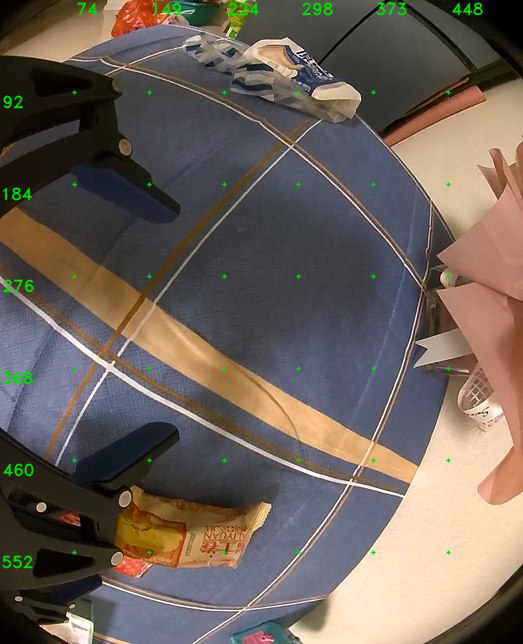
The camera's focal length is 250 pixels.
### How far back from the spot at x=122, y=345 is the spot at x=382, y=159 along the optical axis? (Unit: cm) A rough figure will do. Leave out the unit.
13

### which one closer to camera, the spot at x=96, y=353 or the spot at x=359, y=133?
spot at x=96, y=353

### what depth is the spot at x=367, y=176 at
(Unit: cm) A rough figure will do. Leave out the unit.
23

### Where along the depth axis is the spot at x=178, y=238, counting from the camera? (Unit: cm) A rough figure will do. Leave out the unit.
14

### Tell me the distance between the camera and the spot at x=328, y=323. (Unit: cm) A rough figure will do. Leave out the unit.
18

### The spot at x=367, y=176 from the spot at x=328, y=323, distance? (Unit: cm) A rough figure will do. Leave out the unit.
20

